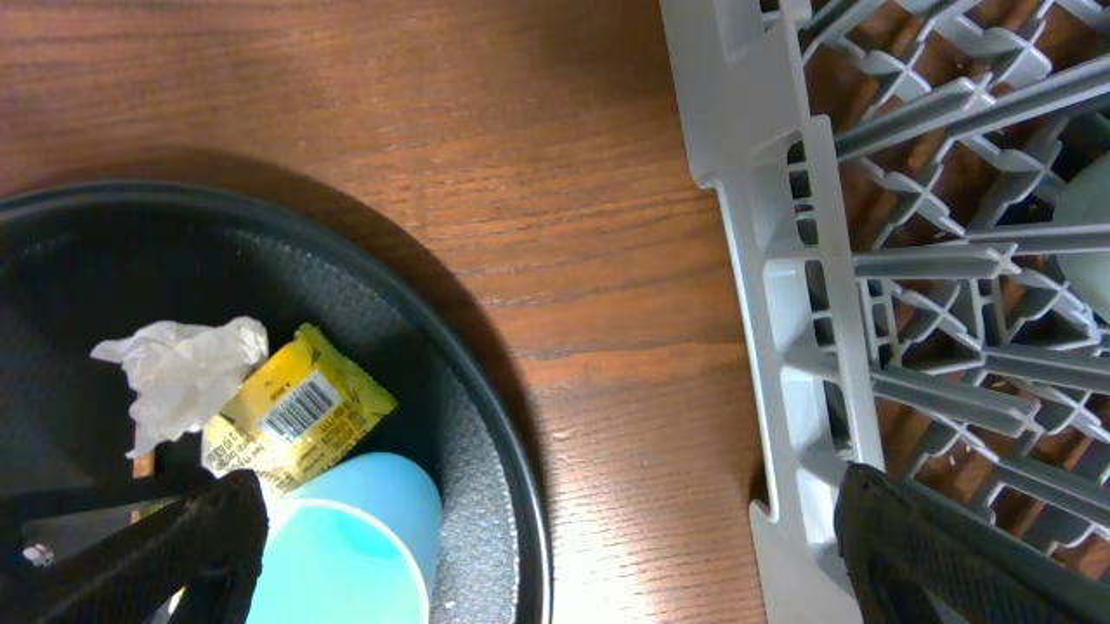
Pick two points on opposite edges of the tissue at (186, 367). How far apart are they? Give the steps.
Physical size ≈ 4.6 cm
Opposite edges: (170, 321), (206, 422)
Size in pixels = √((206 - 170)² + (422 - 321)²) = 107 px
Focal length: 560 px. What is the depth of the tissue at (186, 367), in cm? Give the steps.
Depth = focal length × physical size / size in pixels = 560 × 4.6 / 107 = 24.1 cm
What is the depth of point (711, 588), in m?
0.278
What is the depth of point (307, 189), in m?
0.263
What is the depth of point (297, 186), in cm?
26.3
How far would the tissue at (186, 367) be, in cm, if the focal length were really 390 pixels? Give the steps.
Depth = focal length × physical size / size in pixels = 390 × 4.6 / 107 = 16.8 cm
